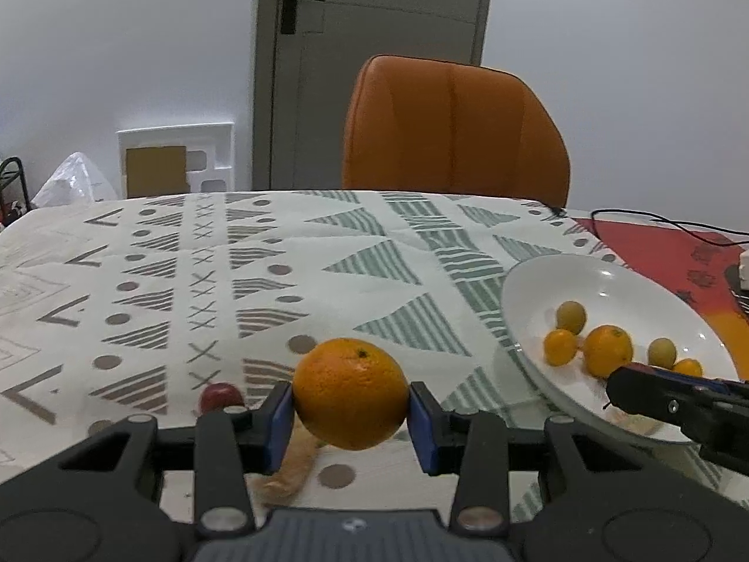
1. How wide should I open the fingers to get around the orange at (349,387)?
approximately 3.7 centimeters
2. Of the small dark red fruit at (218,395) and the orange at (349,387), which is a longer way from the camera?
the small dark red fruit
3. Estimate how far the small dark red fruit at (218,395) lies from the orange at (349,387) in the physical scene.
approximately 11.1 centimeters
